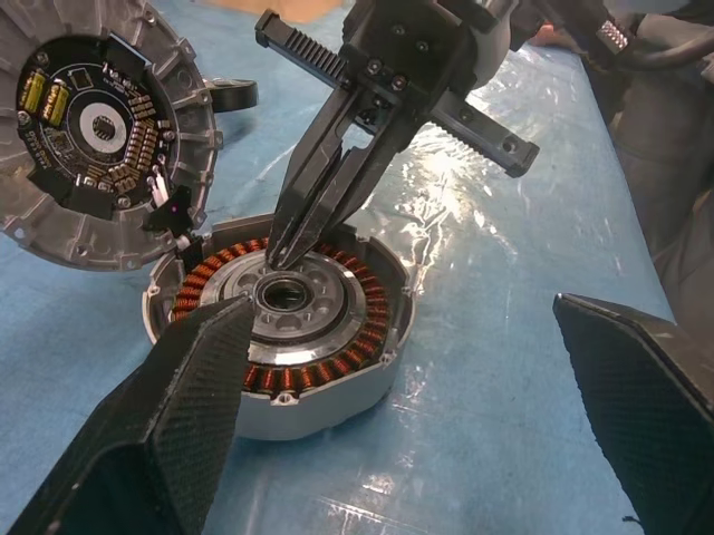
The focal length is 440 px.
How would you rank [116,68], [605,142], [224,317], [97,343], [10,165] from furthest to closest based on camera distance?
1. [605,142]
2. [97,343]
3. [116,68]
4. [10,165]
5. [224,317]

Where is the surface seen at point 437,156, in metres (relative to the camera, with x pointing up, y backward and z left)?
(0.083, -0.321, -0.058)

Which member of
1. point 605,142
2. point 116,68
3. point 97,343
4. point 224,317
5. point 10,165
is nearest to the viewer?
point 224,317

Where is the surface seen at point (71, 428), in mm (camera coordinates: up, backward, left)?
(-53, -142, 95)

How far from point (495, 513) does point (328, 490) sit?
0.055 metres

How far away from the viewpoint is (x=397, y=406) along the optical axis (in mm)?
165

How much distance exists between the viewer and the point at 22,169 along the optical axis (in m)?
0.118

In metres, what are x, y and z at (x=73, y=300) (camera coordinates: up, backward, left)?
(-0.013, -0.180, 0.119)

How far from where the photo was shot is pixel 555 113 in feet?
1.404

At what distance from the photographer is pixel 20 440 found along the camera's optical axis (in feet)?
0.451

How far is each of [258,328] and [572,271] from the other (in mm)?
188

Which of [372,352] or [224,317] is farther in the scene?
[372,352]

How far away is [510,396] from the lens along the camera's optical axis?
17.4 cm

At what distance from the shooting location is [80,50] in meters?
0.133

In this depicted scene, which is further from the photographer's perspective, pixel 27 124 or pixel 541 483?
pixel 541 483

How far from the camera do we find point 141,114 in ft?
0.493

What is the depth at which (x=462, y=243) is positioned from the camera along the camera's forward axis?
0.247 meters

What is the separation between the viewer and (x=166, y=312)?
15.3cm

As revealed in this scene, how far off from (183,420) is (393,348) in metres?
0.087

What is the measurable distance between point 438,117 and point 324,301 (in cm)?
7.7

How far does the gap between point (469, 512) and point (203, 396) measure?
10.7 centimetres

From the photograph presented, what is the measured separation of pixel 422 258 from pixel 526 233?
0.079 m

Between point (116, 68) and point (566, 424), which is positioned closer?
point (116, 68)
